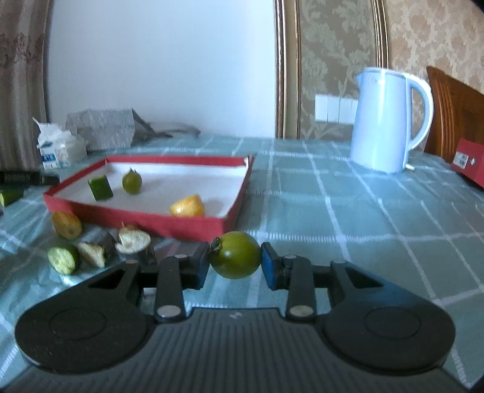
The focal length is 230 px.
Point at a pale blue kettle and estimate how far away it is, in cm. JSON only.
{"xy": [387, 121], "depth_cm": 39.4}
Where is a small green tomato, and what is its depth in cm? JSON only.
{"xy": [132, 182], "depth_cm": 32.7}
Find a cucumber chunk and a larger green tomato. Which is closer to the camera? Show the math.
Cucumber chunk: at (100, 187), depth ≈ 30.7 cm
Larger green tomato: at (236, 258), depth ≈ 12.5 cm
Depths: 12.5 < 30.7
Closer to the camera: larger green tomato
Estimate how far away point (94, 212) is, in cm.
24.6
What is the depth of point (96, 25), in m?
0.71
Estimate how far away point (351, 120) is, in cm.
68.3
